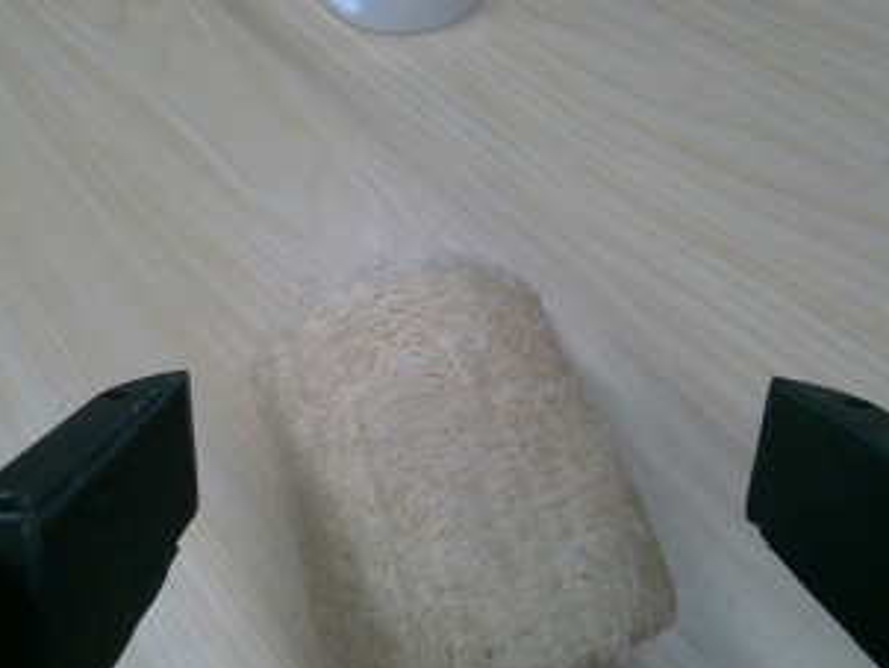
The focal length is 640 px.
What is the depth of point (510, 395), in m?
0.105
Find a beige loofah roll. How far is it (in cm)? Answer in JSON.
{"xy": [490, 575], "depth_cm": 8.9}
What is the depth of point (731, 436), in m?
0.160
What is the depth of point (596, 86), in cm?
22.9
